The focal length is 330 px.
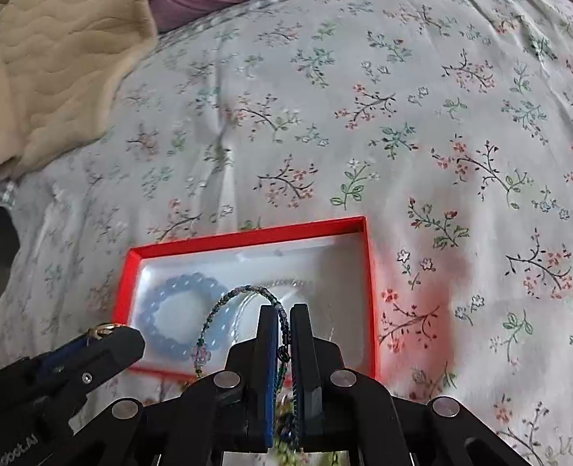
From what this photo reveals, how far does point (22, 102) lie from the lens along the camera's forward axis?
1.589ft

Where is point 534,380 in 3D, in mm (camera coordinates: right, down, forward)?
(153, 91, 146)

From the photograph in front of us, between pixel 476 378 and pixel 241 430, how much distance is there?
0.161 meters

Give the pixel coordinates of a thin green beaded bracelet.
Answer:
(230,309)

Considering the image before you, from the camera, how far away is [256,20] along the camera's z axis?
1.219 feet

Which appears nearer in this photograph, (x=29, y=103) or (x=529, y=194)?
(x=529, y=194)

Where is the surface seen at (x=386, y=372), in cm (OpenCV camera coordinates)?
(6.4, 8.9, 19.1)

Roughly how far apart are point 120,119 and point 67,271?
216 millimetres

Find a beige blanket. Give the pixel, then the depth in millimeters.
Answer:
(59,30), 479 millimeters

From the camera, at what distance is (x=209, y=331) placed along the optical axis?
19.8cm

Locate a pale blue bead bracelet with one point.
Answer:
(176, 309)

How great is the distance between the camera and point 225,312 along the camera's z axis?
0.664 feet

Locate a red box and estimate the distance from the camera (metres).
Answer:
[246, 237], 0.211 metres

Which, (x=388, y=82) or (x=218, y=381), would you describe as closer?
(x=218, y=381)

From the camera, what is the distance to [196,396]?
72 millimetres

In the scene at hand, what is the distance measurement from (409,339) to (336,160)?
0.156 metres

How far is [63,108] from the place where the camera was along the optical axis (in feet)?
1.535

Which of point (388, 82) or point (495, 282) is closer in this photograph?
point (495, 282)

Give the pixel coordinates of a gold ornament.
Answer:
(104, 329)

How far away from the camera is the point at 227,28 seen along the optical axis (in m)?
0.388

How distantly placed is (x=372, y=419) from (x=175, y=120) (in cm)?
37.0

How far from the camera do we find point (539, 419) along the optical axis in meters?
0.133
